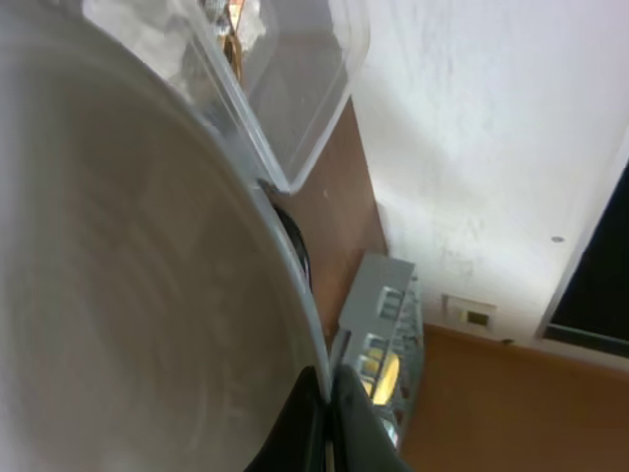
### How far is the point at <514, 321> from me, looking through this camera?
106.2 centimetres

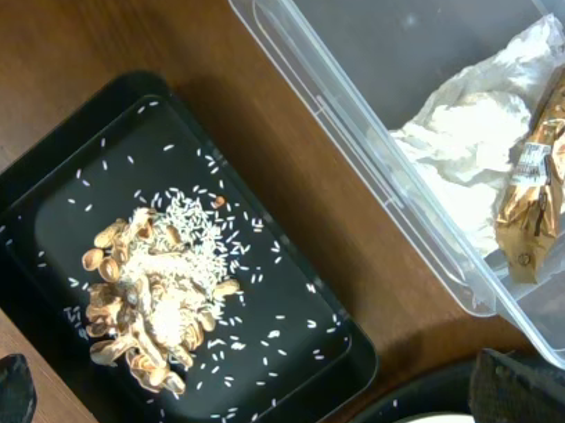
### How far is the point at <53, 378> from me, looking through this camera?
33.7 centimetres

